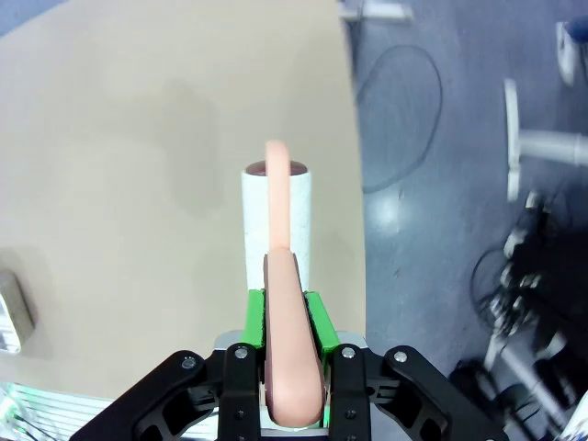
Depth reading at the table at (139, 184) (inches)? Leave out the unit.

14.0

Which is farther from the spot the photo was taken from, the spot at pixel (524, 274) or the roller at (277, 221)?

spot at pixel (524, 274)

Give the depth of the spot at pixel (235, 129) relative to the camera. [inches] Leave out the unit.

13.6

